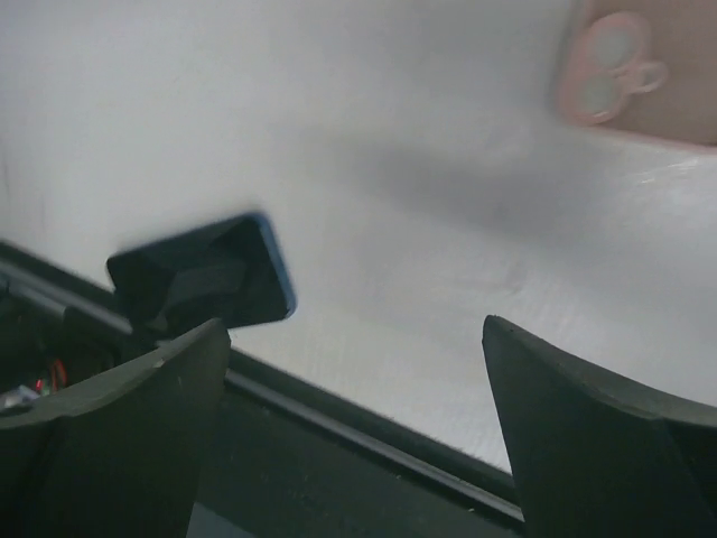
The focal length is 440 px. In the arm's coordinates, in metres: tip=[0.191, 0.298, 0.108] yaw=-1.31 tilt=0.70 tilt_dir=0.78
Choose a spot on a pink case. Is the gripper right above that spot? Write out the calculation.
Pink case: at (661, 89)
Spot straight below the gripper: (427, 259)
Gap right in the image ≈ 0.094 m
Gap up in the image ≈ 0.081 m
Image right, in the arm's axes = (cos(yaw), sin(yaw)) = (cos(-1.31), sin(-1.31)) = (0.258, -0.966)
Image up, in the arm's axes = (-sin(yaw), cos(yaw)) = (0.966, 0.258)
Move = gap right * image right + gap up * image up = 0.094 * (0.258, -0.966) + 0.081 * (0.966, 0.258) = (0.102, -0.070) m
Target = tip + move = (0.191, 0.298) + (0.102, -0.070) = (0.293, 0.228) m
Length of the move = sqrt(0.102^2 + (-0.070)^2) = 0.124 m
Lined up (within 0.02 m)? 0.124 >= 0.02, so no
